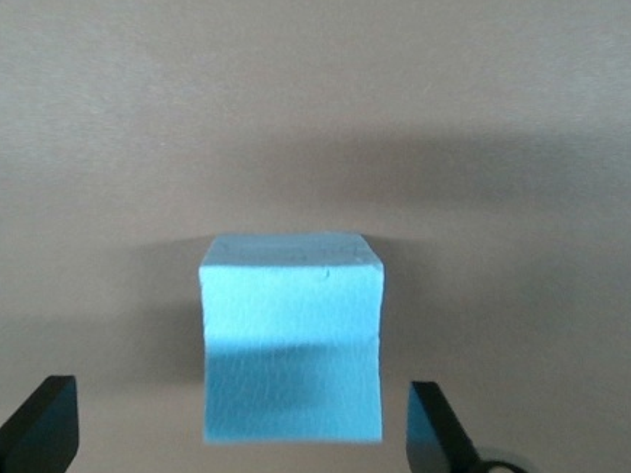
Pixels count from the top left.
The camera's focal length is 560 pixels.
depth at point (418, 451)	146 mm
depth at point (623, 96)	225 mm
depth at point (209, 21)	210 mm
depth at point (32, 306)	224 mm
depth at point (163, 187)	220 mm
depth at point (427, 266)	232 mm
